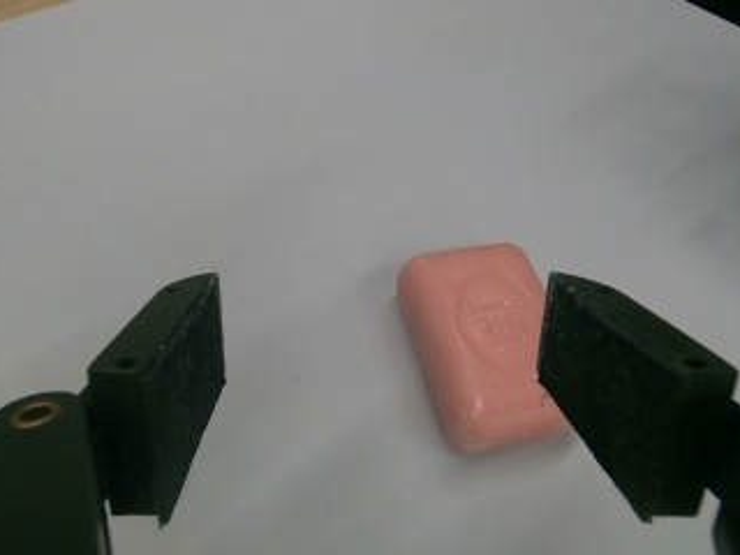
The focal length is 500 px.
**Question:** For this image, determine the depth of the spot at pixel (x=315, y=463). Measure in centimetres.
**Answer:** 18.0 centimetres

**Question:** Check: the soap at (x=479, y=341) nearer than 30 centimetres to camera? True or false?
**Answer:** True

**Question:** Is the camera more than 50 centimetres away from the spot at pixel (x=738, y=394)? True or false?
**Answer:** False

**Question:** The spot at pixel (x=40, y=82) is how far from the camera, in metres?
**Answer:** 0.275 metres

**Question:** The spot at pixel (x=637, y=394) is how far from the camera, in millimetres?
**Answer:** 78 millimetres

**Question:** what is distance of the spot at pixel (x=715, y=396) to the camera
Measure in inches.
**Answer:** 2.8 inches

